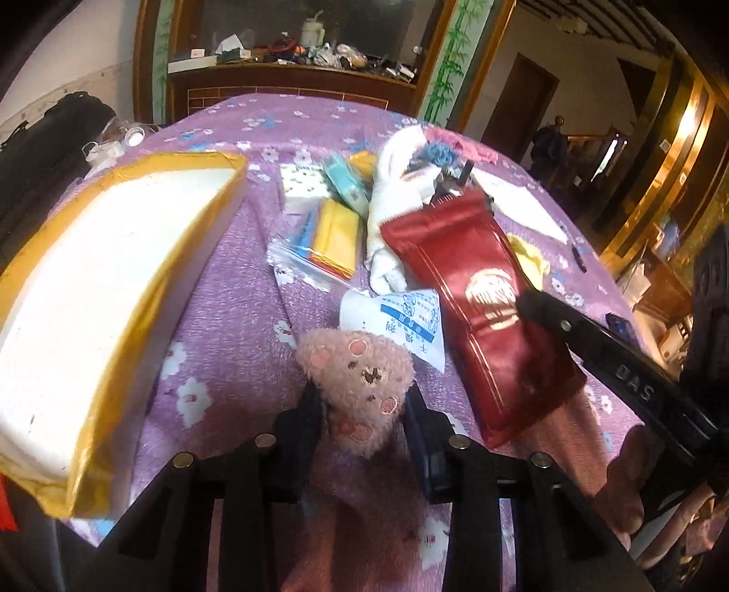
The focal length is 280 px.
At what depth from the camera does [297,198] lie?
0.217 meters

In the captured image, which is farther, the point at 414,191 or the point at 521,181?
the point at 521,181

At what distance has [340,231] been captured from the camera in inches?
8.10

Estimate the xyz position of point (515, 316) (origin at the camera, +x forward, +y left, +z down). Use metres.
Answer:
(0.153, -0.096, 0.001)

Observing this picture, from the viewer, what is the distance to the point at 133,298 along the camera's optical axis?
0.460 feet

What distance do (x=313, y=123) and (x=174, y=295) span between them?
0.443m

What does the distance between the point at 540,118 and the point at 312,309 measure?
3992 millimetres

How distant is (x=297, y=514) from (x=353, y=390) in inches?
2.55

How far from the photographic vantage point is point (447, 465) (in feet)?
0.232

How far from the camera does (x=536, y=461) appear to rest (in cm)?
6.1

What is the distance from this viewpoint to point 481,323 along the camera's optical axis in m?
0.156

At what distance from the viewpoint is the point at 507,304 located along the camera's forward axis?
15.6 cm

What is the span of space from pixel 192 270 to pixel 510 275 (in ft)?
0.657

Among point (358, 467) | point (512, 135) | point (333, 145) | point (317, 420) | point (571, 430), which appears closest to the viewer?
point (317, 420)

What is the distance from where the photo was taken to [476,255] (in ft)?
0.565

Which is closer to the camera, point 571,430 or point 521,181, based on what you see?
point 571,430

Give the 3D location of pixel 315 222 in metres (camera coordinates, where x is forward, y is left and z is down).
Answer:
(0.209, 0.035, -0.072)

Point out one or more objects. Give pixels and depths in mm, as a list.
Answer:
- white cloth (391,191): 211 mm
- printed white sachet (401,318): 153 mm
- yellow pack (335,237): 200 mm
- pink plush bear (359,385): 107 mm
